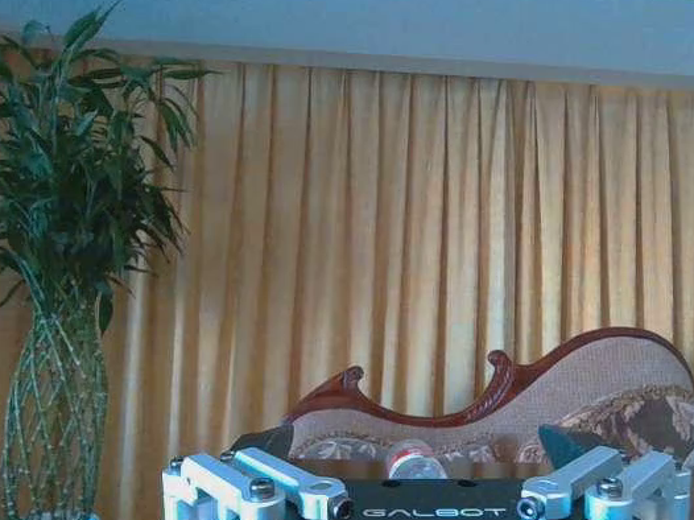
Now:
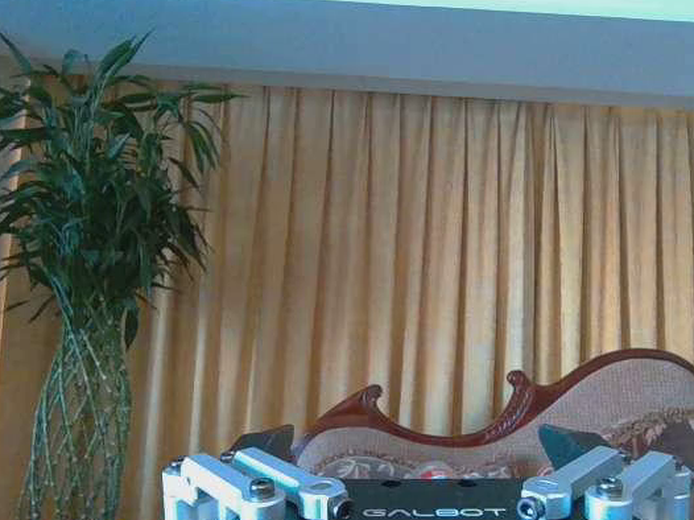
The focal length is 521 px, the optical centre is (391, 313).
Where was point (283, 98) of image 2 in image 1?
[258, 75]
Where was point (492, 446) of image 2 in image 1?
[474, 426]
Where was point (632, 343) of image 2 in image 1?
[612, 322]
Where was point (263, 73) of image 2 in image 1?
[237, 48]
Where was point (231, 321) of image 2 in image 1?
[210, 304]
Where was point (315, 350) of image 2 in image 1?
[296, 333]
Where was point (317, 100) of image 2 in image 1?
[294, 78]
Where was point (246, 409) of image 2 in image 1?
[226, 394]
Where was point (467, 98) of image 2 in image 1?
[448, 76]
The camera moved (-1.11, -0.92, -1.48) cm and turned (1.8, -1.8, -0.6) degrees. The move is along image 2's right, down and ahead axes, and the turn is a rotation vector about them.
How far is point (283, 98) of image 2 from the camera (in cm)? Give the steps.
Same point in image 1: (258, 75)
Lens distortion: small
With the camera's turn undone = (258, 75) rotated by (-1.8, 1.8, 0.6) degrees = (279, 95)
Shift in x = 279 - 283 = -4 px, too small to triangulate
Estimated depth ~ 263.7 cm
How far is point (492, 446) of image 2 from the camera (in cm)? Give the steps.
Same point in image 1: (474, 426)
Lens distortion: small
With the camera's turn undone = (474, 426) rotated by (-1.8, 1.8, 0.6) degrees = (490, 445)
Shift in x = 490 - 492 = -2 px, too small to triangulate
Estimated depth ~ 196.1 cm
